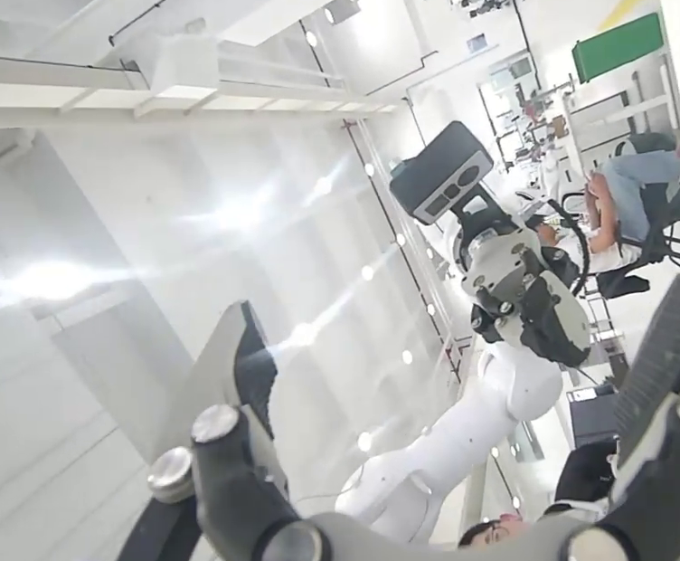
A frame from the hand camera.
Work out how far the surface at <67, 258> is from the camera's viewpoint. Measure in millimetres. about 5252 mm
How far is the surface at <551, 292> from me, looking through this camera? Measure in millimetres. about 221 mm
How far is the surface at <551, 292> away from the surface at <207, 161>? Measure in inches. about 253 in
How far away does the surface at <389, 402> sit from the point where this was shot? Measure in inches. about 270 in
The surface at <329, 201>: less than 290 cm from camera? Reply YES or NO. NO
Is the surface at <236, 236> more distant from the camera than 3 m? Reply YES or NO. YES
